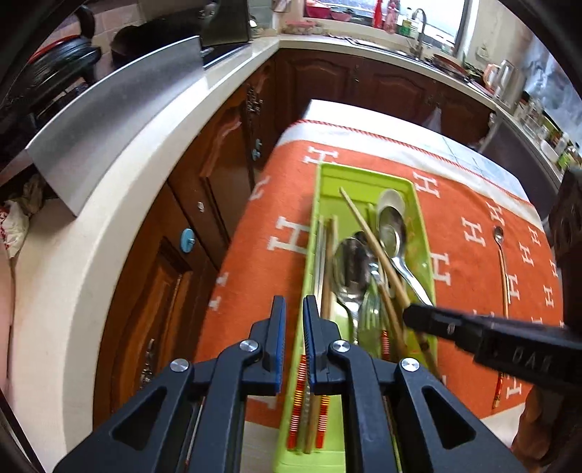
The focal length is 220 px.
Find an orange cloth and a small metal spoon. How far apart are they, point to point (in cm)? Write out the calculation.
Orange cloth: at (263, 263), depth ≈ 22.5 cm
Small metal spoon: at (350, 258), depth ≈ 20.3 cm
Offset across the image ≈ 8.3 cm
Depth offset = 22.5 − 20.3 = 2.2 cm
Straight-line distance = √(offset across the image² + depth offset²) = √(8.3² + 2.2²) = 8.6 cm
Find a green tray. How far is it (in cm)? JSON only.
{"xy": [364, 186], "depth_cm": 25.2}
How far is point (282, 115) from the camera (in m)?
0.922
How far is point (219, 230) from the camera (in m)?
0.454
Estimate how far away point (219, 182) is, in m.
0.426
